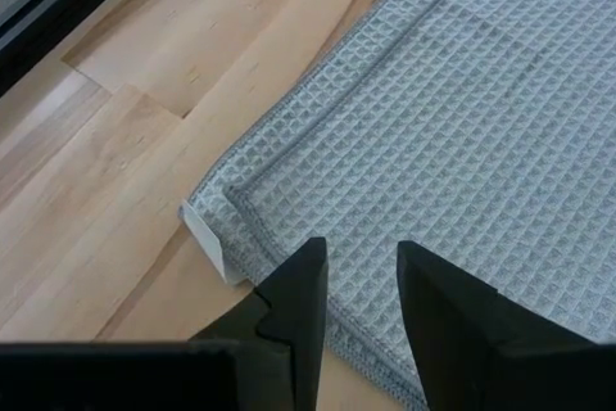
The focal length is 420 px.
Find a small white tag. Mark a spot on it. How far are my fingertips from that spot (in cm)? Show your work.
Where the fingertips would meet: at (363, 256), depth ≈ 11.0 cm
Small white tag: at (204, 234), depth ≈ 19.4 cm
Forward = object depth - fingertip depth = 19.4 - 11.0 = 8.4 cm
Right of the fingertips ≈ -6.6 cm
Down from the fingertips ≈ 0.5 cm
Straight-line distance = √(forward² + right² + down²) = √(8.4² + (-6.6)² + 0.5²) = 10.7 cm
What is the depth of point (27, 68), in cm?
23.3
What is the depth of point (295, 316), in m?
0.07
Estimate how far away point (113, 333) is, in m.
0.18
